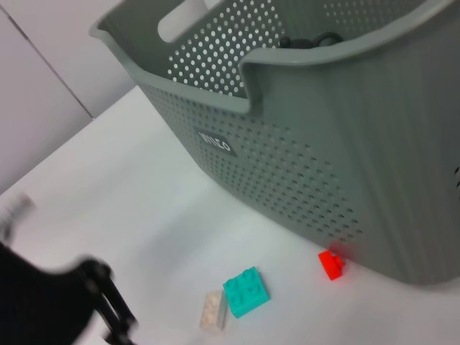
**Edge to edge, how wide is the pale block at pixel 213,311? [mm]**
21 millimeters.

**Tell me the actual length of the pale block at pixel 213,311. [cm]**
3.4 centimeters.

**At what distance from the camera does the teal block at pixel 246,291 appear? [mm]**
351 millimeters.

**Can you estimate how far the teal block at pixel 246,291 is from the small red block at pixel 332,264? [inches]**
2.9 inches.

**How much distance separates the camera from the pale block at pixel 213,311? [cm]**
35.6 centimeters.

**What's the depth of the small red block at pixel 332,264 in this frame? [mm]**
327 millimeters.

